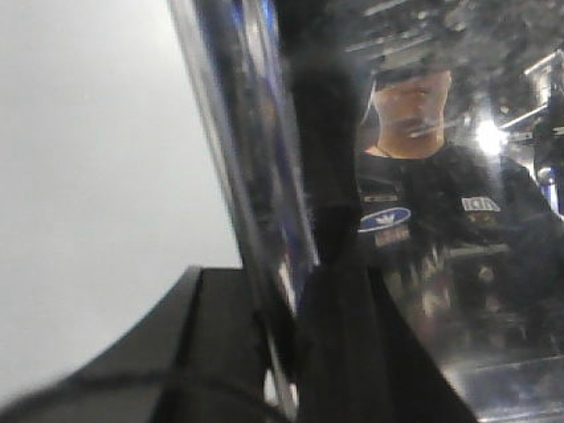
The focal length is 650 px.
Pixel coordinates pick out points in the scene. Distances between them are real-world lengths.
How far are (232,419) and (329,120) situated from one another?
12.1cm

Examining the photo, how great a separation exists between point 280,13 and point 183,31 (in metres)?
0.12

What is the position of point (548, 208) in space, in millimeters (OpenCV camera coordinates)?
(79, -1, 197)

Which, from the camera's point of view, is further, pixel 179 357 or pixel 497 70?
pixel 497 70

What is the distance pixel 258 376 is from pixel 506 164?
12.6cm

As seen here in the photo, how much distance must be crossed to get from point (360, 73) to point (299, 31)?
20 millimetres

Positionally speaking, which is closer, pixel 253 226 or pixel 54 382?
pixel 253 226

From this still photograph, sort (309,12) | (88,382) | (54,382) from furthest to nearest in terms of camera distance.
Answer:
(54,382) → (309,12) → (88,382)

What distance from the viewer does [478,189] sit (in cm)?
19.4

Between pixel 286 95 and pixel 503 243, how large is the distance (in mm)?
80

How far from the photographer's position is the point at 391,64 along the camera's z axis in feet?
0.58

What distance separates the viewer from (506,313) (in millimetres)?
209

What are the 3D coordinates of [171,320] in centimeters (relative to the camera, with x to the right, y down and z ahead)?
(-1.6, 1.6, 9.6)

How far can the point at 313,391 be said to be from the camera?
0.08m

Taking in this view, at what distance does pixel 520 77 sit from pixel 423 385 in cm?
12.0

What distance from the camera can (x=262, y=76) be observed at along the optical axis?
0.563 ft

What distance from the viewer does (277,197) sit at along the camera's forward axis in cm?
12.2

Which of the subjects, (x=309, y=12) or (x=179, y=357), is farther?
(x=309, y=12)

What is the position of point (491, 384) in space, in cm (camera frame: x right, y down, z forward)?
(7.0, 5.7, 22.3)

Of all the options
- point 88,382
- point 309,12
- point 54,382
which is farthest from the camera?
point 54,382

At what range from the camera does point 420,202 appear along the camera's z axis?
0.20 meters

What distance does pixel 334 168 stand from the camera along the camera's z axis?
188 millimetres

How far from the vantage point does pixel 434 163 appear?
192mm
